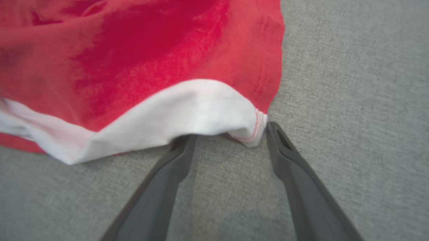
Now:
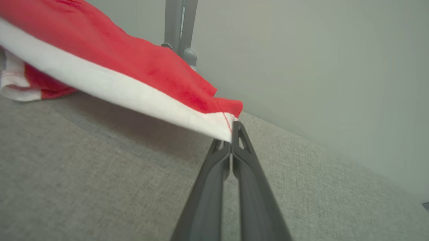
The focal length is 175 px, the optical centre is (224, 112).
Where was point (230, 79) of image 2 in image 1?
out of view
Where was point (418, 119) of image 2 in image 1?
out of view
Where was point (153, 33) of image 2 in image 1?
out of view
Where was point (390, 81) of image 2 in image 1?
out of view
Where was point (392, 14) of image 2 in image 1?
out of view
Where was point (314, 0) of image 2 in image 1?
out of view
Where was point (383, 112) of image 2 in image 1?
out of view
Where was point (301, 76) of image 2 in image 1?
out of view
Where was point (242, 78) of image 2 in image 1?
out of view
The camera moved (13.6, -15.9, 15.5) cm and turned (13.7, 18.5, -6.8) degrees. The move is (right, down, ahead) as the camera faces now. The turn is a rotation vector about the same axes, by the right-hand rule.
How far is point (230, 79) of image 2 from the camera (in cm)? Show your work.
Match in image 1: out of view, so can't triangulate
Depth by eye ≈ 47.6 cm
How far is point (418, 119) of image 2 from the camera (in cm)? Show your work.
Match in image 1: out of view, so can't triangulate
Depth by eye ≈ 37.9 cm
